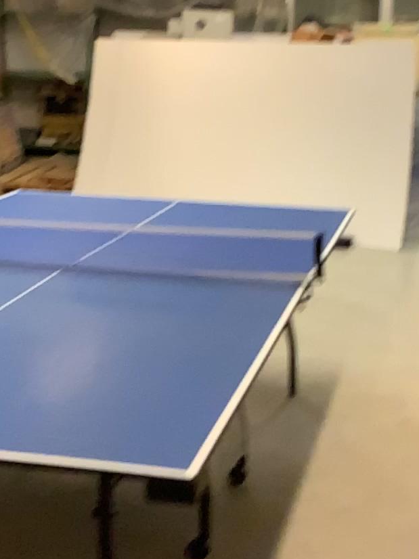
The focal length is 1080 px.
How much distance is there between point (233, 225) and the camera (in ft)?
11.1

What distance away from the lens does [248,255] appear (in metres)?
3.14

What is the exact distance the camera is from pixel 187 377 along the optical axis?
238 cm

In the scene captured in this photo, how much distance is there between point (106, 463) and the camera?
2.02 m

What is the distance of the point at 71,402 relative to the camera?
2232mm

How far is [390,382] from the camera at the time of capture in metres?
4.66

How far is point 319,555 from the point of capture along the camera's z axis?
319cm

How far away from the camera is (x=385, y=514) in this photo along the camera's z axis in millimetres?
3450

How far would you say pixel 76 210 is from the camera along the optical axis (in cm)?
384
